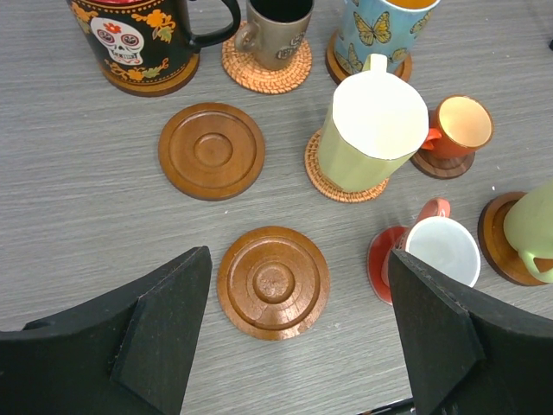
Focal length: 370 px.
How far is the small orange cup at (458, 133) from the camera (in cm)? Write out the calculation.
True size ≈ 6.8 cm
Opposite edges: (450, 158), (472, 98)
Size in pixels = √((472 - 450)² + (158 - 98)²) = 64 px
Distance from the camera = focal length · true size / size in pixels = 370 · 6.8 / 64 = 39.3 cm
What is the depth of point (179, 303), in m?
0.11
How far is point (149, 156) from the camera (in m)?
0.39
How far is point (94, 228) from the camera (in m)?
0.36
